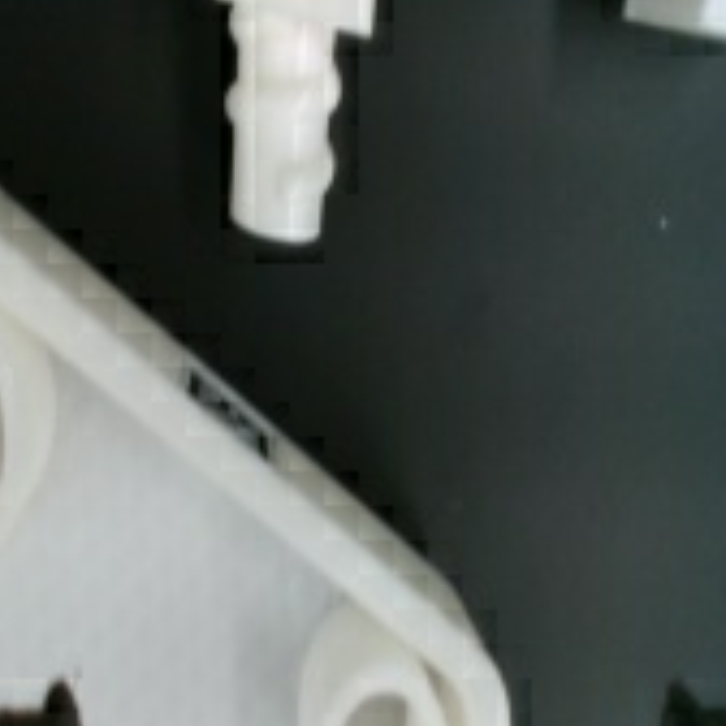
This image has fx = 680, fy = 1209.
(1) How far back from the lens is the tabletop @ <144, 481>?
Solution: 16.9 centimetres.
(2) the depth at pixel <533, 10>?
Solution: 16.9 centimetres.
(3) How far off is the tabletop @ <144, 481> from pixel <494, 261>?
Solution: 9.5 centimetres.
